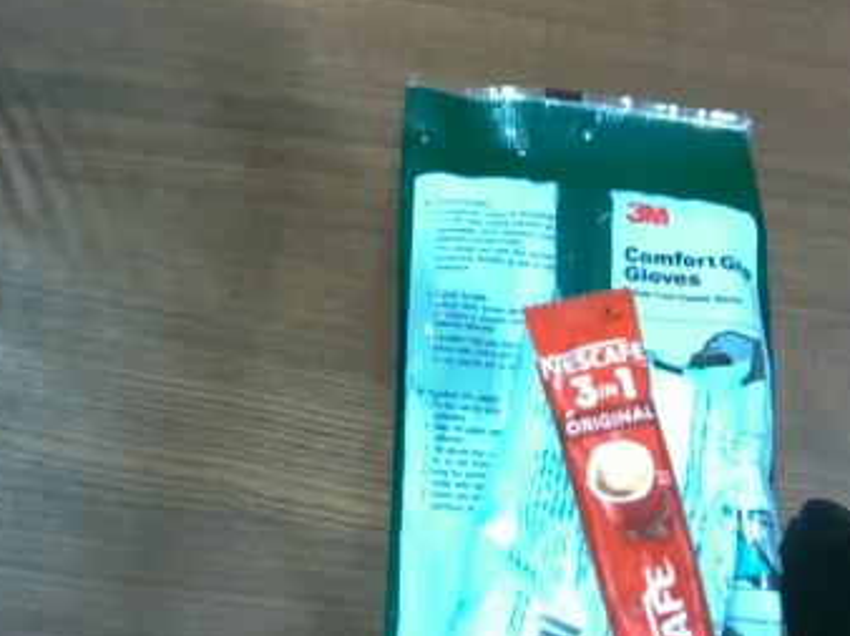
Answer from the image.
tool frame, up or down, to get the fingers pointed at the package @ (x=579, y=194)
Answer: Down.
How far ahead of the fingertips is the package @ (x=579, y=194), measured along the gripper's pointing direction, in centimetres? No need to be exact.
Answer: About 20 centimeters.
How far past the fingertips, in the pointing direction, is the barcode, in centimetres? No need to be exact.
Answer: About 8 centimeters.
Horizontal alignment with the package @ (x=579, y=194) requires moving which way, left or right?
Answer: Right.
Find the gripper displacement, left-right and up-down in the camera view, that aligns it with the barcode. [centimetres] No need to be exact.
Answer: Right 5 centimeters, down 12 centimeters.
